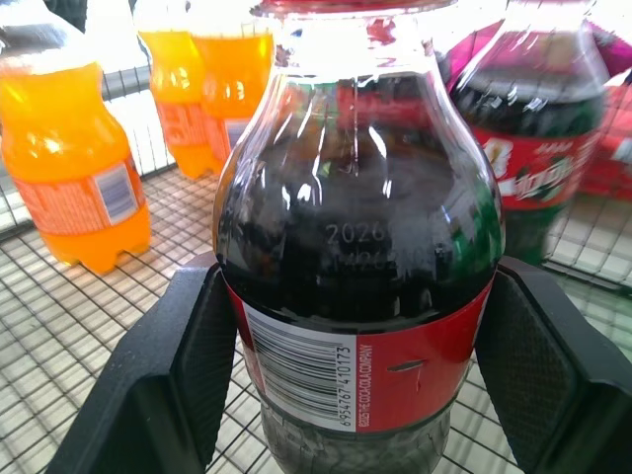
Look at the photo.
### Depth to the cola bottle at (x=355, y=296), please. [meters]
approximately 0.06 m

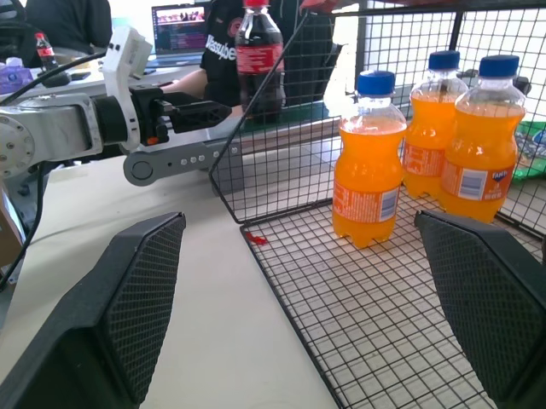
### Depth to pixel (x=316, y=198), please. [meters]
approximately 0.42 m

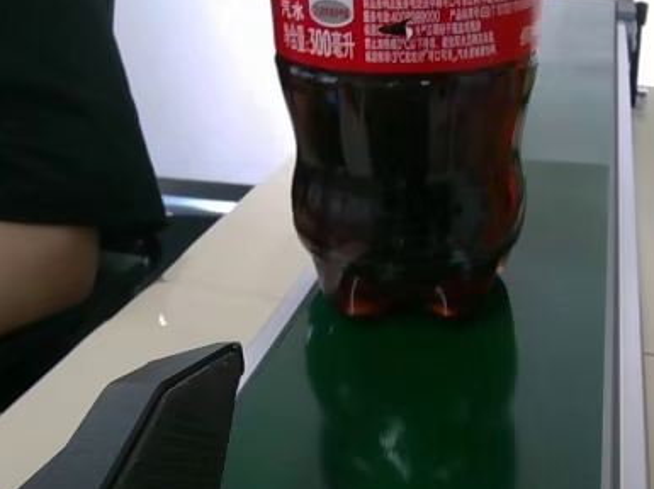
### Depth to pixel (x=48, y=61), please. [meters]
approximately 0.44 m

